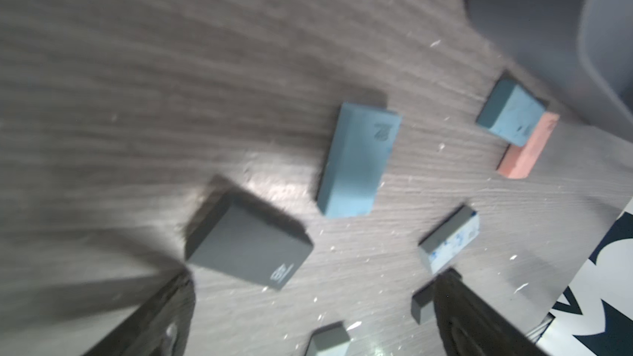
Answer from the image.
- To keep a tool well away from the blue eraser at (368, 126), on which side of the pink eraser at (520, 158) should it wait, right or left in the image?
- right
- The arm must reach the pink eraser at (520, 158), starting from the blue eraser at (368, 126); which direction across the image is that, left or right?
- right
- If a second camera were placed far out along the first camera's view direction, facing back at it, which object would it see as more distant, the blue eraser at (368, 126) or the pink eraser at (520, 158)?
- the blue eraser
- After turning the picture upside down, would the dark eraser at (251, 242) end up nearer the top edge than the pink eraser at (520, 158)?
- yes
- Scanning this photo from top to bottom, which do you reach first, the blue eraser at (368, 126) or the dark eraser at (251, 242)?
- the blue eraser
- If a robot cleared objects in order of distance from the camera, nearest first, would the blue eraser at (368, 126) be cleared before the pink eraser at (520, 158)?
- yes
